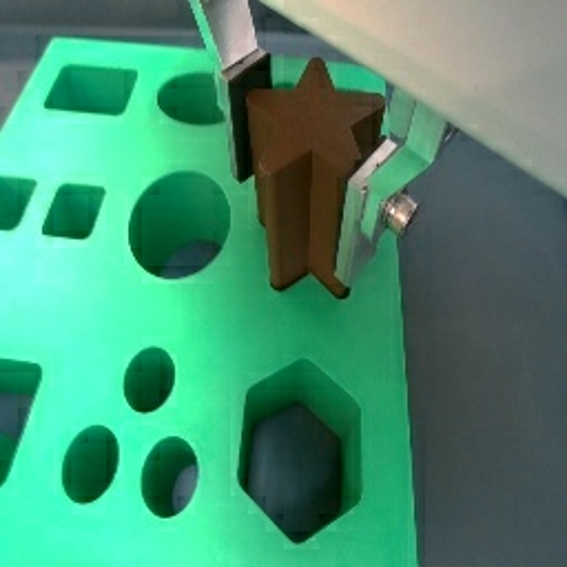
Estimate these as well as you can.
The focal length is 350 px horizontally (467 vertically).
(1) Which is nearer in depth, point (543, 404) or point (129, 71)?
Solution: point (543, 404)
(2) What is the distance between the camera and point (563, 151)? [centimeters] No need to be exact.
Solution: roughly 6 centimeters
(3) Point (472, 390) — depth? [centimeters] No need to be exact.
Solution: roughly 19 centimeters
